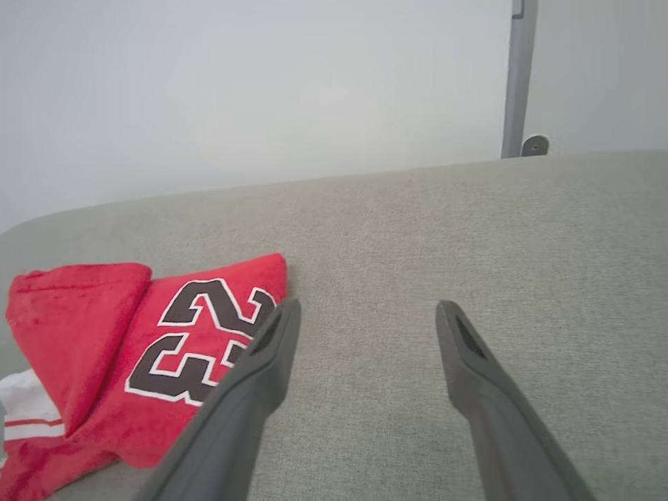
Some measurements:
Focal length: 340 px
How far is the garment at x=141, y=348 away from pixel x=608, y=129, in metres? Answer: 0.769 m
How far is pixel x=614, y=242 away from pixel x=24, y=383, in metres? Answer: 0.456 m
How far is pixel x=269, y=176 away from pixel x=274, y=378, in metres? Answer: 0.640 m
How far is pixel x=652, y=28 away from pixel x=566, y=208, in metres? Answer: 0.434 m
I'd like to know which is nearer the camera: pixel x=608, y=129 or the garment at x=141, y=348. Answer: The garment at x=141, y=348
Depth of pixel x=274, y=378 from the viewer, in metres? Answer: 0.083 m
